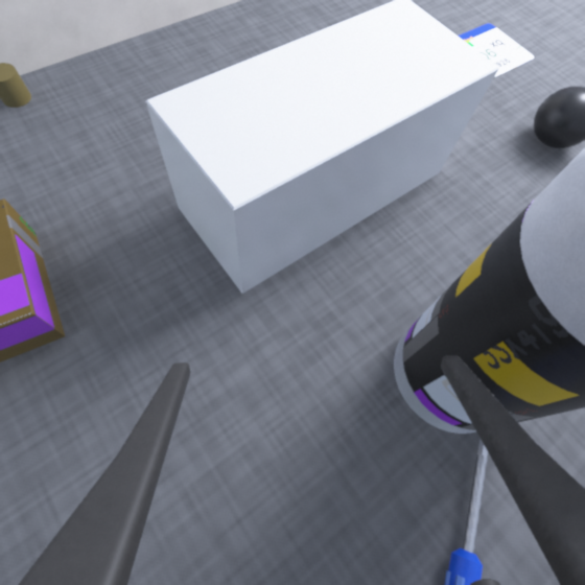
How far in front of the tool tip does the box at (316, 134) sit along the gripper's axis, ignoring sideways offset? 81 mm
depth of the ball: 262 mm
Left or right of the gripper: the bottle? Right
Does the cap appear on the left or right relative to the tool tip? Left
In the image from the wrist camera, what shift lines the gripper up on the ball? 176 mm to the right / 60 mm up
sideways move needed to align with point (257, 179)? 21 mm to the left
